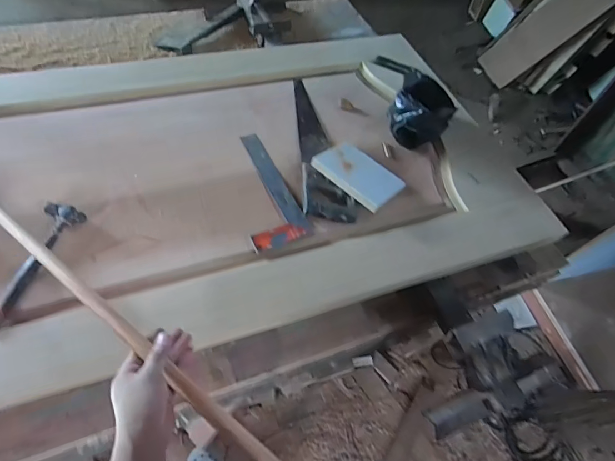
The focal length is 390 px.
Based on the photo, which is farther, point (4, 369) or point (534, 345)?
point (534, 345)

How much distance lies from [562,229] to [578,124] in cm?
196.7

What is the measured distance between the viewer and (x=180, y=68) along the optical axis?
1063 mm

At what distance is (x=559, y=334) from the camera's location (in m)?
1.692

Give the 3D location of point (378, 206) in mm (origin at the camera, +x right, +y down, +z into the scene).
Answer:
(142, -49, 796)

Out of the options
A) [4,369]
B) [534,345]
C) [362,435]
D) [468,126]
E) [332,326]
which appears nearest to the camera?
[4,369]

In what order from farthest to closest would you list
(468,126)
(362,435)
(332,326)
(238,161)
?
(362,435) > (468,126) > (238,161) > (332,326)

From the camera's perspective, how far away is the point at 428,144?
98.7 centimetres

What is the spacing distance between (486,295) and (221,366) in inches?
22.31

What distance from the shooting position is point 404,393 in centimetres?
152.4

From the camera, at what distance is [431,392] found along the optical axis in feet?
5.062

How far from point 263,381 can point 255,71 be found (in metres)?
0.858

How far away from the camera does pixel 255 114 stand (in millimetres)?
938

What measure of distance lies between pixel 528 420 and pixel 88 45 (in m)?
2.057

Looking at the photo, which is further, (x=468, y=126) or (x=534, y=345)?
(x=534, y=345)

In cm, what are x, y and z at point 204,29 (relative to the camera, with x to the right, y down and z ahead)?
(-34.2, -66.1, 125.3)

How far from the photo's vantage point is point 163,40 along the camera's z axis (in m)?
1.213

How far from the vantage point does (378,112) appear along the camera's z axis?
3.359ft

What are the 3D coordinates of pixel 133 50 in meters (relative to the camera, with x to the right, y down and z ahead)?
(-0.553, -0.568, 1.187)

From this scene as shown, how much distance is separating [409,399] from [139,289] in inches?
47.96

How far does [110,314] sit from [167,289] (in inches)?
5.85

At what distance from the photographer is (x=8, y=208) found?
2.252ft

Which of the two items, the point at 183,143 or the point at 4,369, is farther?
the point at 183,143
